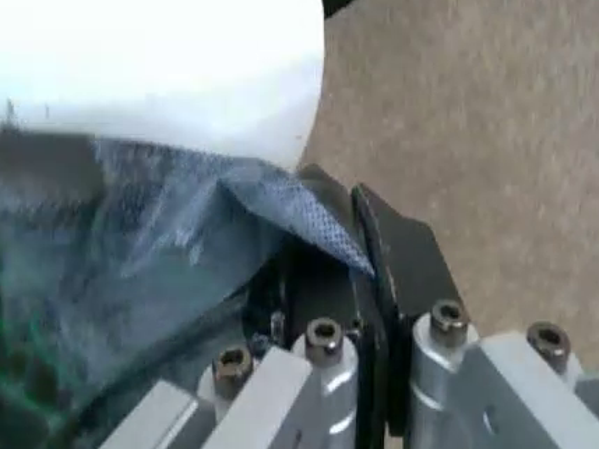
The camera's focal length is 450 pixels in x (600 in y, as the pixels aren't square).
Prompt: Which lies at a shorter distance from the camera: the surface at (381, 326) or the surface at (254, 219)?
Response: surface at (381, 326)

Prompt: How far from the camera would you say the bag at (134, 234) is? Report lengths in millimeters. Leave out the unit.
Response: 121

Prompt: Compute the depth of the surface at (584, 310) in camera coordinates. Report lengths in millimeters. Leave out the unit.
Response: 342

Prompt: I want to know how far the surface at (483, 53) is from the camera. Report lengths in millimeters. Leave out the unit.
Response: 428

